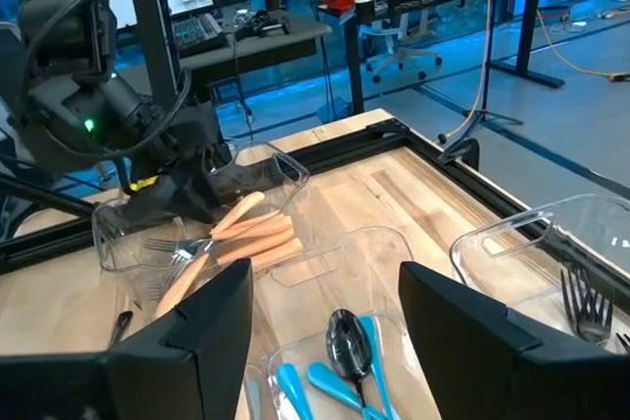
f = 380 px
so is the fork at (589, 308) within 85 cm of the fingertips in a straight line or what?
Yes
Would you say my fingertips are to the right of the orange handle at (190, 273)?
Yes
